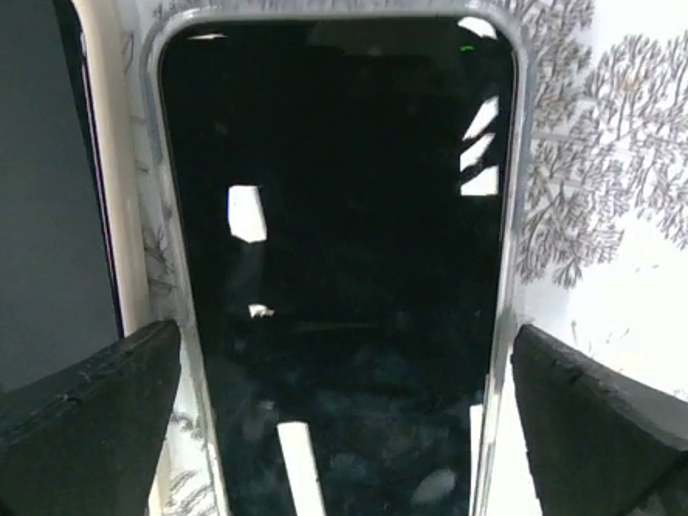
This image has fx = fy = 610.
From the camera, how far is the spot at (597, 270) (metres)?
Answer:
0.144 metres.
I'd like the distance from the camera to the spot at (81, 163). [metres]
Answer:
0.123 metres.
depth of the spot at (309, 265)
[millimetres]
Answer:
133 millimetres.
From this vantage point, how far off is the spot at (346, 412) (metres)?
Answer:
0.151 metres.
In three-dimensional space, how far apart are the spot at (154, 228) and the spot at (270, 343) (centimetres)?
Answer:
3.9 centimetres.
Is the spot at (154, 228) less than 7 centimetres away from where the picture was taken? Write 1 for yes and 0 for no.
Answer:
0
